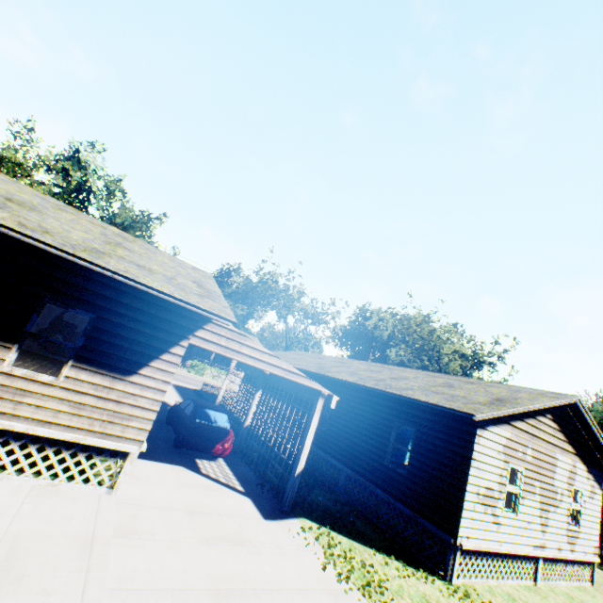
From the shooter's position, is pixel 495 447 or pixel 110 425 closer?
pixel 110 425

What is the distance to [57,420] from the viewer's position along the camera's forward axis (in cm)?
637

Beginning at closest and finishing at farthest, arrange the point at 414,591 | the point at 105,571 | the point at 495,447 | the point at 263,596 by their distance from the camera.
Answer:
the point at 105,571
the point at 263,596
the point at 414,591
the point at 495,447

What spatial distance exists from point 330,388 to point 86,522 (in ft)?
38.4

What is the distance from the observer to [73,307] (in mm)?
6621

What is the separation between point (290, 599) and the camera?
5523mm

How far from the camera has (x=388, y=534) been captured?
1022 cm

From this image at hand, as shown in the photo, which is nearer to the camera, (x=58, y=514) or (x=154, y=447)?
(x=58, y=514)

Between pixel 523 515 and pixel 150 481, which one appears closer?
pixel 150 481

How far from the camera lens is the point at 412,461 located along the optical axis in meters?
10.6

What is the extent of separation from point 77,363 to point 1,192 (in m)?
4.76

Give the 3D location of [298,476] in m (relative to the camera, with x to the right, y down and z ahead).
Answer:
(-0.10, 5.35, 9.23)

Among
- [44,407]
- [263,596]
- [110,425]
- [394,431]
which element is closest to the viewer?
[263,596]

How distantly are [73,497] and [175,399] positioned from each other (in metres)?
14.9

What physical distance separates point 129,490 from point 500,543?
11.1 m

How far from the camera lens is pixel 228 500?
335 inches

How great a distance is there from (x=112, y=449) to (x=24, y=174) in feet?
154

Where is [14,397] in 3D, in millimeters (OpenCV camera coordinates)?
(-5773, 1924, 6066)

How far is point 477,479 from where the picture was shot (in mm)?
9125

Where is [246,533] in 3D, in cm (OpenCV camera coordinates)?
(-131, 552, 716)

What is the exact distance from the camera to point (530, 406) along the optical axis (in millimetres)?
9766

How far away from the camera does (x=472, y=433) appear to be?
30.6 ft

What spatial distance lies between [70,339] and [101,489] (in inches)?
415
